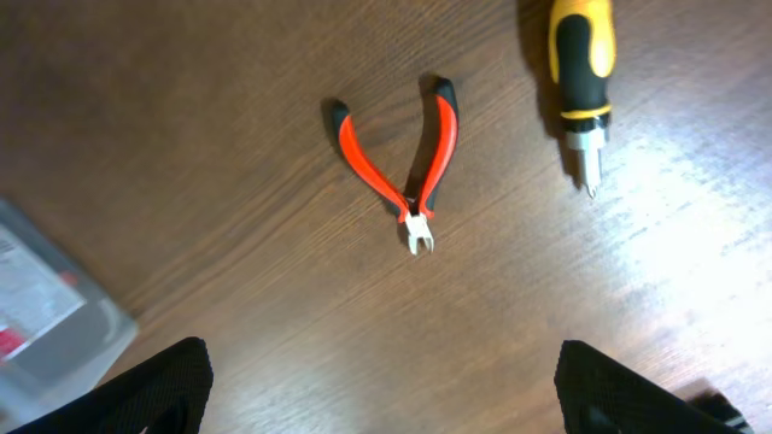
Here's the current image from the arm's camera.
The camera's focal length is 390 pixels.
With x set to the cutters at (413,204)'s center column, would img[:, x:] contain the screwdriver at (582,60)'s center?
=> yes
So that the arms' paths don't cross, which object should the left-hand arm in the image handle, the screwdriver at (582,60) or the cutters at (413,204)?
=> the cutters
